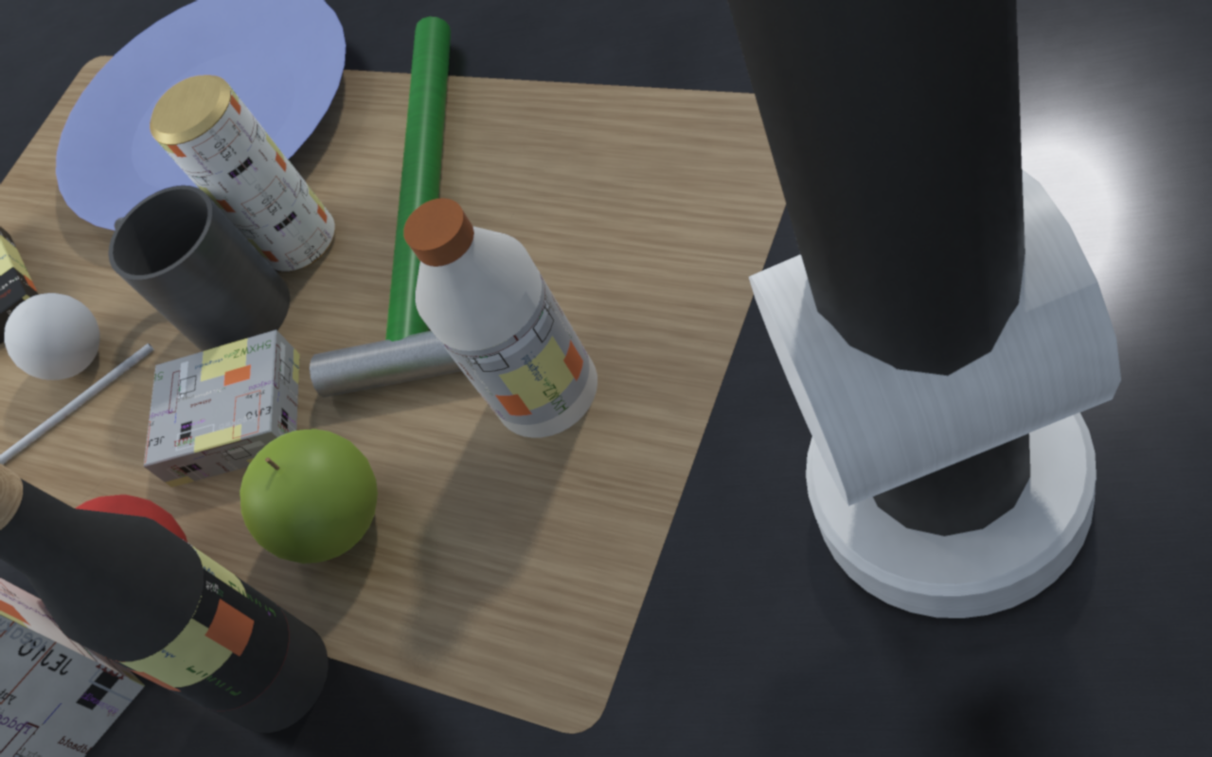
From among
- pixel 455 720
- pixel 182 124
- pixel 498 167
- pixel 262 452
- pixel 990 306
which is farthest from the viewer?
pixel 498 167

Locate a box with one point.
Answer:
(221, 408)

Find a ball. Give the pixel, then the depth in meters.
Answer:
(52, 336), 0.764 meters

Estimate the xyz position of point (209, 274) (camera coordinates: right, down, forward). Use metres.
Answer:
(-0.234, -0.061, 0.713)

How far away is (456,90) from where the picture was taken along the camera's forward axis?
838mm

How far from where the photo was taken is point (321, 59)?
880mm

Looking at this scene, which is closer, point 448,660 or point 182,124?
point 448,660

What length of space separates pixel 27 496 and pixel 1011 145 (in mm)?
378

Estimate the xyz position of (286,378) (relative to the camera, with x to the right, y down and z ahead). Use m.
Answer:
(-0.192, 0.000, 0.727)

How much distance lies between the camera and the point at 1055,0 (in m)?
0.717

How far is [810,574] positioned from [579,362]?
0.167m

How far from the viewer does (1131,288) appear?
0.605 meters

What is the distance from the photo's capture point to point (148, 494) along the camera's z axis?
733 mm

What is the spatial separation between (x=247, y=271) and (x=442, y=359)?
14.5 cm

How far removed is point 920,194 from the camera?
13.38 inches

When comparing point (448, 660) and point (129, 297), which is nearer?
point (448, 660)

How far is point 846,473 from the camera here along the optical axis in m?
0.435

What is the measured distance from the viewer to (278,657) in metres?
0.591

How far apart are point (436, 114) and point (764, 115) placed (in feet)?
1.622
